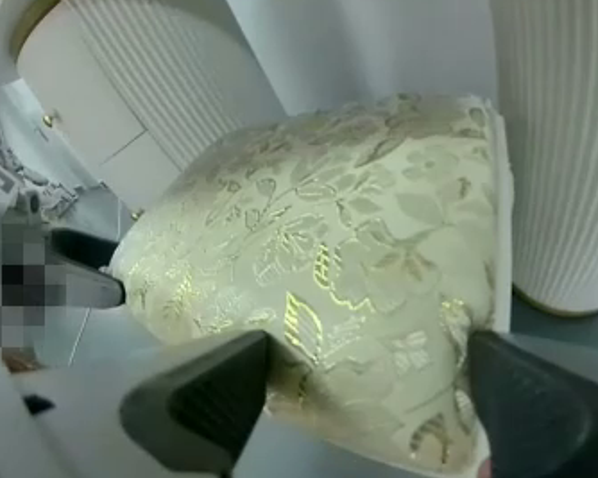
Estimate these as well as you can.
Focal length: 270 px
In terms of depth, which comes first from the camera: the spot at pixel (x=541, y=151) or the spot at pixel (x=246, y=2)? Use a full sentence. Checking the spot at pixel (x=541, y=151) against the spot at pixel (x=246, y=2), the one with less depth is the spot at pixel (x=541, y=151).
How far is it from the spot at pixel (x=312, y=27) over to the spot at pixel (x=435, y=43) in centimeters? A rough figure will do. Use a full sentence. Going straight from the spot at pixel (x=312, y=27) to the spot at pixel (x=435, y=43) covers 32cm.
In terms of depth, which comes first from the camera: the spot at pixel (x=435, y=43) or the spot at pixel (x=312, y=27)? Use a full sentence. Of the spot at pixel (x=435, y=43) and the spot at pixel (x=312, y=27), the camera is closer to the spot at pixel (x=435, y=43).
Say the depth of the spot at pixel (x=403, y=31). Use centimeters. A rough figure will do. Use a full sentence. From the viewpoint of this photo, the spot at pixel (x=403, y=31) is 47cm away.
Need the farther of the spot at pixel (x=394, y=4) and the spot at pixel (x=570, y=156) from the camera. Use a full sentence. Of the spot at pixel (x=394, y=4) and the spot at pixel (x=570, y=156), the more remote from the camera is the spot at pixel (x=394, y=4).
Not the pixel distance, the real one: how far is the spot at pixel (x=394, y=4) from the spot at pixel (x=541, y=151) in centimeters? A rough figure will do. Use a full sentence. The Euclidean distance from the spot at pixel (x=394, y=4) to the spot at pixel (x=541, y=151) measures 49cm.
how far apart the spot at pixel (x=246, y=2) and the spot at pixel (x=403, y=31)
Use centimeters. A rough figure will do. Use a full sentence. The actual distance between the spot at pixel (x=246, y=2) and the spot at pixel (x=403, y=31) is close to 44cm.
